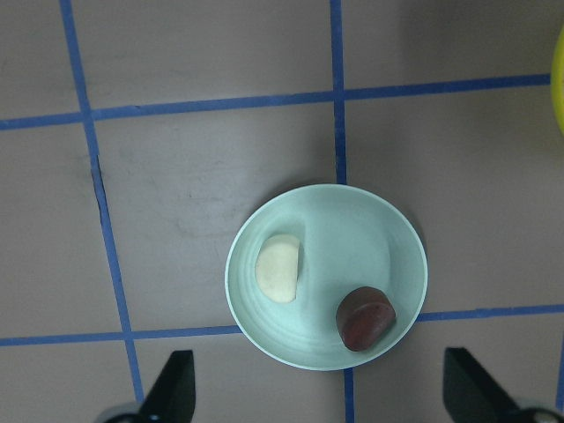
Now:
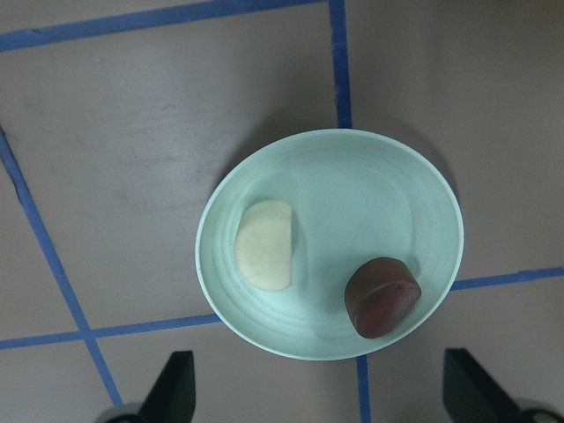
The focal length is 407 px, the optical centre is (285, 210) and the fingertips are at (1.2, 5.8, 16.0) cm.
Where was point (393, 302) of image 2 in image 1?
[373, 320]
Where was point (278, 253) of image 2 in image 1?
[287, 271]
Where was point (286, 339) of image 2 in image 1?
[288, 350]
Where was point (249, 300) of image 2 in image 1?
[261, 315]
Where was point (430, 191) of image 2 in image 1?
[403, 237]
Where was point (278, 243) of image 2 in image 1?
[288, 263]
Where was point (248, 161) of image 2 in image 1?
[271, 203]
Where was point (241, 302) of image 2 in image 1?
[254, 316]
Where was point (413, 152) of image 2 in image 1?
[391, 206]
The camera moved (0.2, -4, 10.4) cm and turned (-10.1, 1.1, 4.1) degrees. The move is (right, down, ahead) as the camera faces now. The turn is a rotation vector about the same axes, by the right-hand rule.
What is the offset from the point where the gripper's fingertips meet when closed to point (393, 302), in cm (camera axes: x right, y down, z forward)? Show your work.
Same point in image 1: (373, 320)
Lens distortion: small
Corrected for the turn = (373, 320) rotated by (10.1, -1.1, -4.1) degrees = (367, 240)
Shift in y = 240 - 302 = -62 px
Pixels from centre = 240 - 210 = 30 px
Depth = (focal length * move down - pixels from centre * move ahead) / shift = (407 * (-4) - 30 * 10.4) / (-62) = (-1628 - 312) / (-62) = -1940 / (-62) = 31.3 cm
Right of the camera = (x - centre x) * depth / focal length = (393 - 285) * 31.3 / 407 = 8.3 cm
Down from the camera = (y - centre y) * depth / focal length = (302 - 210) * 31.3 / 407 = 7.1 cm
Offset = (right, down, depth) - fingertips = (8.3, 7.1, 31.3) - (1.2, 5.8, 16.0) = (7.1, 1.3, 15.3) cm
If I closed now, would that point be between the fingertips? no
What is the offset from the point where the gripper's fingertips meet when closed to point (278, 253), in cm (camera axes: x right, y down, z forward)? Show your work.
Same point in image 1: (287, 271)
Lens distortion: small
Corrected for the turn = (287, 271) rotated by (10.1, -1.1, -4.1) degrees = (281, 199)
Shift in y = 199 - 253 = -54 px
Pixels from centre = 199 - 210 = -11 px
Depth = (focal length * move down - pixels from centre * move ahead) / shift = (407 * (-4) - (-11) * 10.4) / (-54) = (-1628 - (-114.4)) / (-54) = -1513.6 / (-54) = 28.0 cm
Right of the camera = (x - centre x) * depth / focal length = (278 - 285) * 28.0 / 407 = -0.5 cm
Down from the camera = (y - centre y) * depth / focal length = (253 - 210) * 28.0 / 407 = 3.0 cm
Offset = (right, down, depth) - fingertips = (-0.5, 3.0, 28.0) - (1.2, 5.8, 16.0) = (-1.7, -2.8, 12.0) cm
If I closed now, would that point be between the fingertips? no
